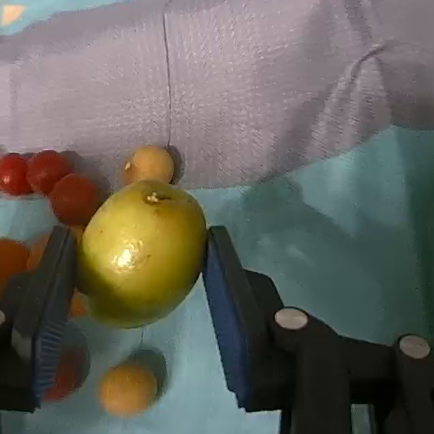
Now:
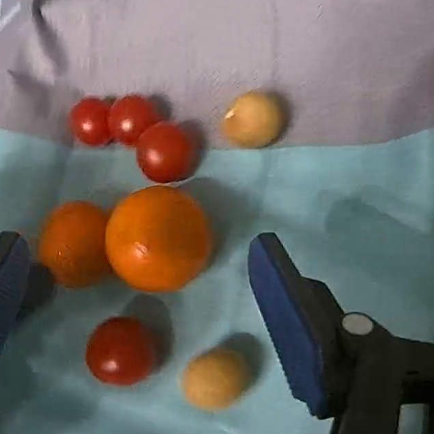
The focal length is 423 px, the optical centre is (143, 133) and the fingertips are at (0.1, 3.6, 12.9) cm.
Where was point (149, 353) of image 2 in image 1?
[70, 371]
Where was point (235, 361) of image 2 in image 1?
[143, 374]
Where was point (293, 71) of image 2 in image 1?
[185, 126]
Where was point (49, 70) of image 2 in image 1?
out of view
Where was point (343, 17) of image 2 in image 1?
[229, 77]
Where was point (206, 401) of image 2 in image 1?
[121, 409]
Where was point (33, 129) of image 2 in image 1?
out of view
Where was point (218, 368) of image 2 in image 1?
[128, 380]
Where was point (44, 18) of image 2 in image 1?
out of view
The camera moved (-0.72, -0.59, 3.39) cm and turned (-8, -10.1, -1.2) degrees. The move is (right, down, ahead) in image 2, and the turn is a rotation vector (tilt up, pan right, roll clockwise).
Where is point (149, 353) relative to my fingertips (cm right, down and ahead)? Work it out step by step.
Same point in image 1: (70, 371)
Lens distortion: too large to triangulate
Depth ≈ 15.8 cm
Right of the camera ≈ 0.2 cm
Down from the camera ≈ 9.1 cm
Offset = (right, down, depth) - fingertips = (0.2, 9.1, 15.8) - (0.1, 3.6, 12.9) = (0.1, 5.5, 2.9) cm
Between the fingers? no
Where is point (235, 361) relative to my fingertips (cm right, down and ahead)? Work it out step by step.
Same point in image 1: (143, 374)
Lens distortion: significant, but it mostly cancels in the depth
With the camera's turn undone = (143, 374) rotated by (8, 10.1, 1.2) degrees = (212, 304)
Shift in y = 304 - 361 = -57 px
Pixels from centre = 304 - 133 = 171 px
Depth = (focal length × move down - pixels from centre × move ahead) / shift = (423 × (-0.59) - 171 × 3.39) / (-57) = (-249.57 - 579.69) / (-57) = -829.26 / (-57) = 14.5 cm
Right of the camera ≈ 3.6 cm
Down from the camera ≈ 8.9 cm
Offset = (right, down, depth) - fingertips = (3.6, 8.9, 14.5) - (0.1, 3.6, 12.9) = (3.5, 5.3, 1.6) cm
Between the fingers? no
